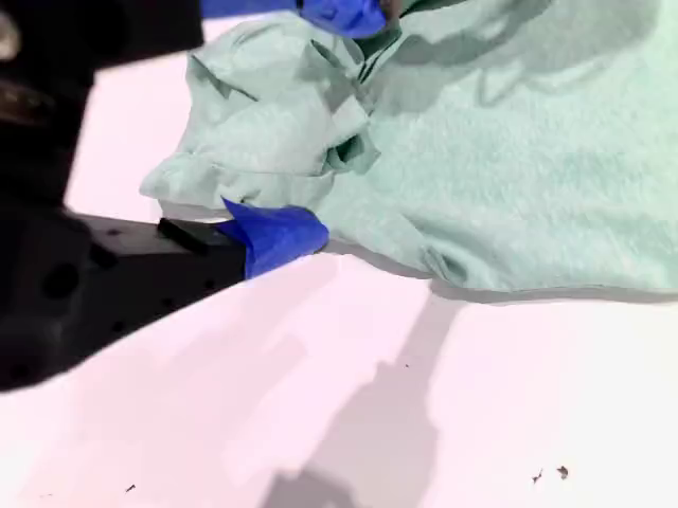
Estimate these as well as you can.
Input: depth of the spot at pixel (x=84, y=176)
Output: 30.2 cm.
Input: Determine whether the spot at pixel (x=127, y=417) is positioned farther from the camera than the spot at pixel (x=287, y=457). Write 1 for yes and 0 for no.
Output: 1
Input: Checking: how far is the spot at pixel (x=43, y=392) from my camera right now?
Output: 24.3 cm.
